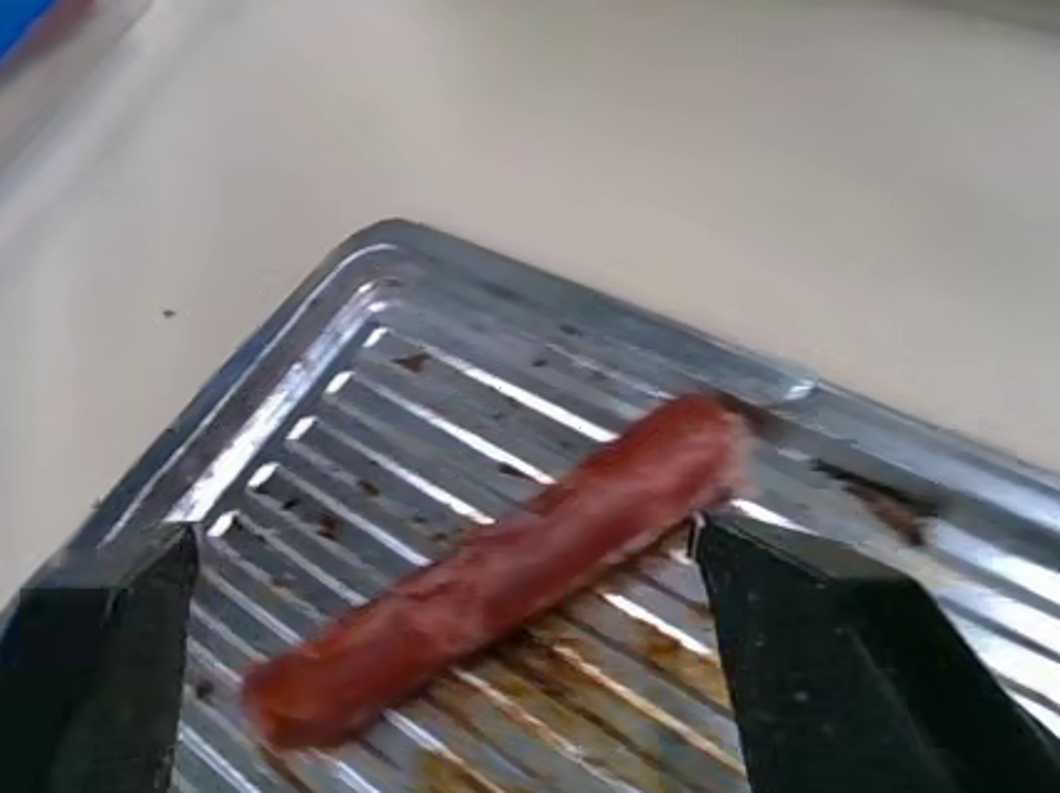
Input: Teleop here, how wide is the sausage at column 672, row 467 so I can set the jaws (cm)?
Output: approximately 1.7 centimetres
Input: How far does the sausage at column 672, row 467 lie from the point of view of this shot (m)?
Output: approximately 0.154 metres
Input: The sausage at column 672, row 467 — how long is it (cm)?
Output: approximately 9.3 centimetres
